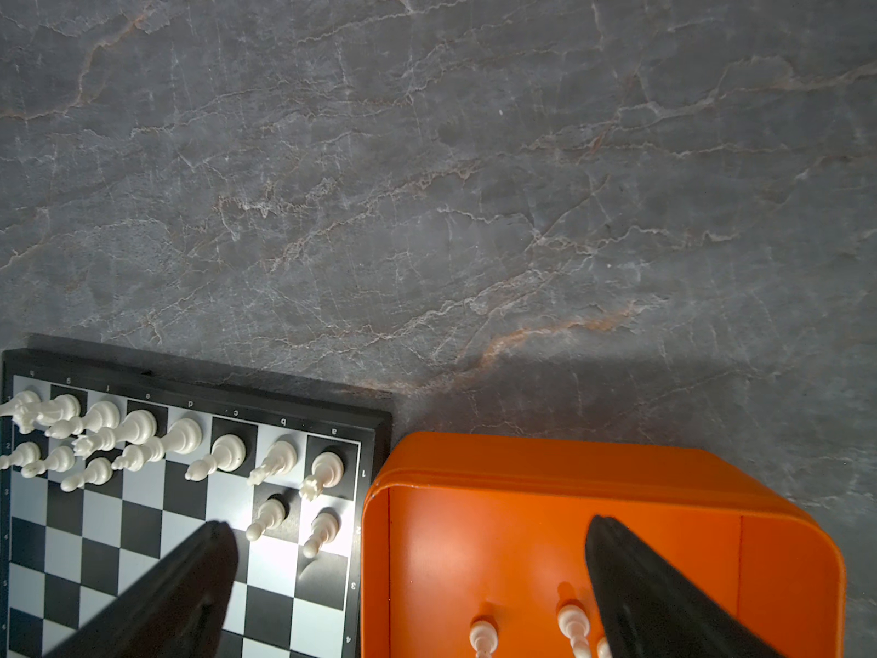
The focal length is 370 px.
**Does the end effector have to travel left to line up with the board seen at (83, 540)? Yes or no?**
yes

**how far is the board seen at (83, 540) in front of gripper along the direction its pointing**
10.4 cm

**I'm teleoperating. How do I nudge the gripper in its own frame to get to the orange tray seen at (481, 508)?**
right by 4.3 cm, down by 9.3 cm, forward by 8.2 cm

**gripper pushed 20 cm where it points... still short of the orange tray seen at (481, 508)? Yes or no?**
no

